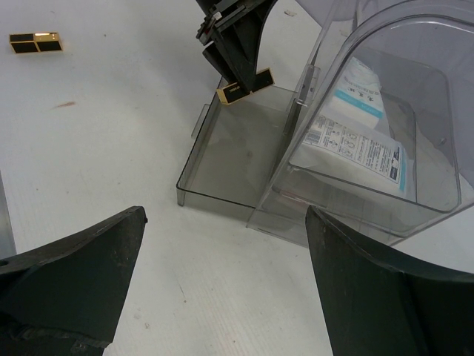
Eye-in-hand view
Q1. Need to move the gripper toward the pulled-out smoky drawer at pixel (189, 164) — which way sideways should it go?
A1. left

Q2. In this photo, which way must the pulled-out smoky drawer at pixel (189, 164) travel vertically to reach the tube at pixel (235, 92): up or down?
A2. up

